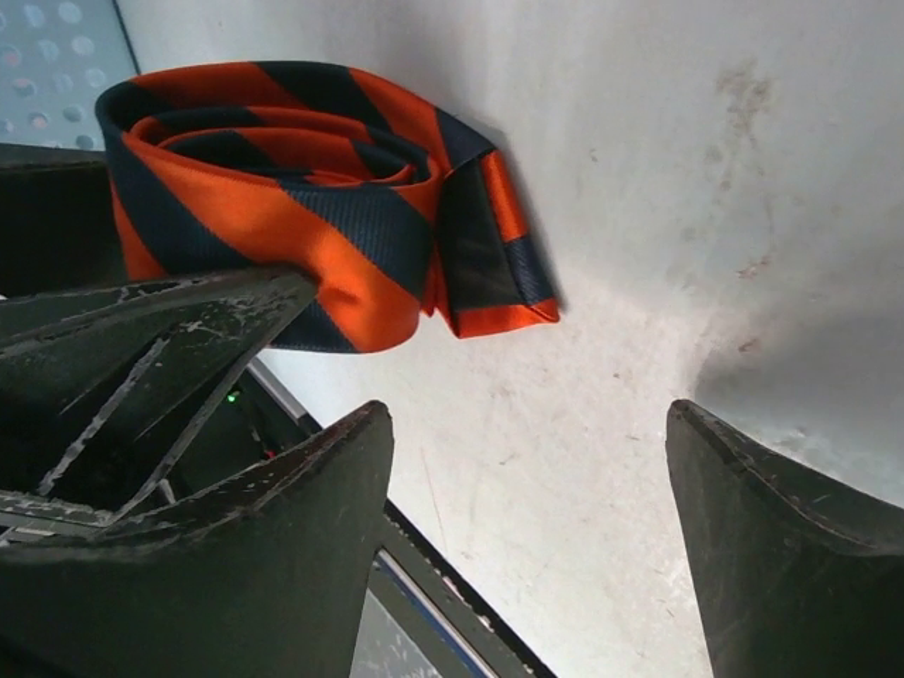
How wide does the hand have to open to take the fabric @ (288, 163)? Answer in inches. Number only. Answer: 4
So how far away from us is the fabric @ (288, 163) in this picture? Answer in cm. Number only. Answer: 16
